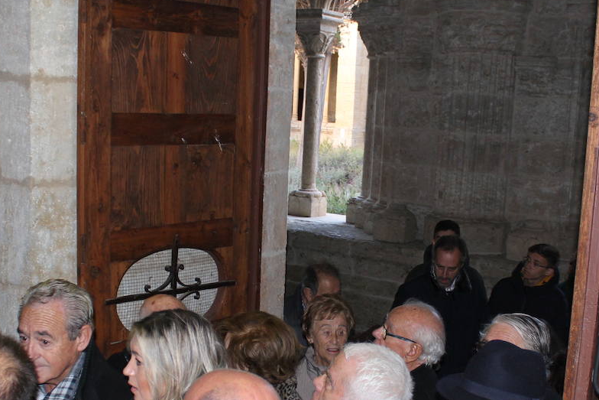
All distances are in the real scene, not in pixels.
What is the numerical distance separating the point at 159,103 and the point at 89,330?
1312 millimetres

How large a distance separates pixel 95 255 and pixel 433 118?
490 centimetres

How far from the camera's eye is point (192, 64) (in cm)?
404

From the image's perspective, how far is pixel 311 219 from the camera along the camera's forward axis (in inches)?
389

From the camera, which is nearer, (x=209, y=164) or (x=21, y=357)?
(x=21, y=357)

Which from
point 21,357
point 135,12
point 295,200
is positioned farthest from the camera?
point 295,200

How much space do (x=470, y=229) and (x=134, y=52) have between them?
4650 mm

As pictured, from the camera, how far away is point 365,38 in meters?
8.65

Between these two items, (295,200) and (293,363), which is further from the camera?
(295,200)

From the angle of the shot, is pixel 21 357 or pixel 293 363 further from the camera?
pixel 293 363

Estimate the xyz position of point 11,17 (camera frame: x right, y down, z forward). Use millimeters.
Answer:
(-1238, -779, 3713)

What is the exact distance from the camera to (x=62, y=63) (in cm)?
375

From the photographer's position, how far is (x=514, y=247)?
754 cm

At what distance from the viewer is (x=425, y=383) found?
3.22 m

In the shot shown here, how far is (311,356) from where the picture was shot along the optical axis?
3.65 meters

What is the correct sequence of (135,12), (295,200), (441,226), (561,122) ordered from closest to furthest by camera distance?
(135,12) → (441,226) → (561,122) → (295,200)

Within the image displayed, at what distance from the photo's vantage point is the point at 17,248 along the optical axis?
3789 mm

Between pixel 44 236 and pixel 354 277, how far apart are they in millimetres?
4902

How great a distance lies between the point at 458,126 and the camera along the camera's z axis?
7895 millimetres

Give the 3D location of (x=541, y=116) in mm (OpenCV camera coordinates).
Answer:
(2172, -745, 7563)

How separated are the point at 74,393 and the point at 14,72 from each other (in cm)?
157

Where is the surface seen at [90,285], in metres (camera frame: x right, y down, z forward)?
(-0.94, 0.39, 3.81)

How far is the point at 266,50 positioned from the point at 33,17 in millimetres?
1160
